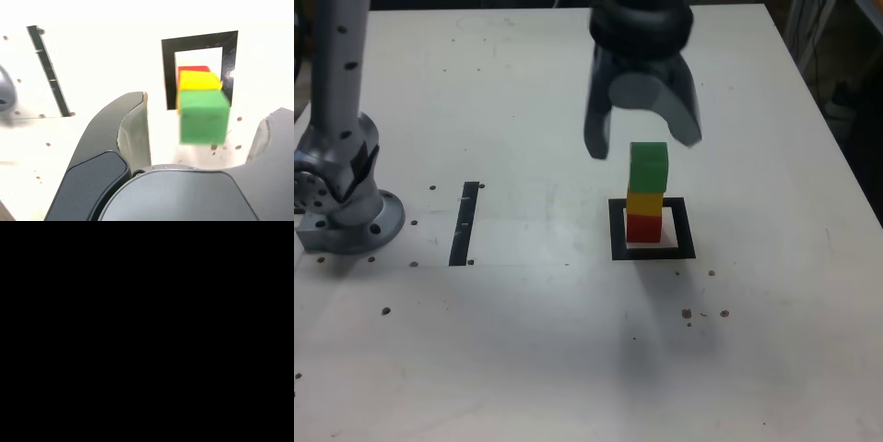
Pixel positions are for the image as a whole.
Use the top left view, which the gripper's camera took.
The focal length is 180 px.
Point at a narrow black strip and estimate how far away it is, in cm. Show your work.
Pixel: (49, 71)
Opposite edges: (31, 26), (67, 116)
Span in pixels = sqrt((67 - 31)^2 + (116 - 26)^2) = 97 px
Actual span ≈ 14.8 cm
Depth = focal length * actual span / span in pixels = 180 * 14.8 / 97 = 27.5 cm
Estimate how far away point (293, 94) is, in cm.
24.9
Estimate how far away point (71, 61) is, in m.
0.27
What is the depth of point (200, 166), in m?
0.33
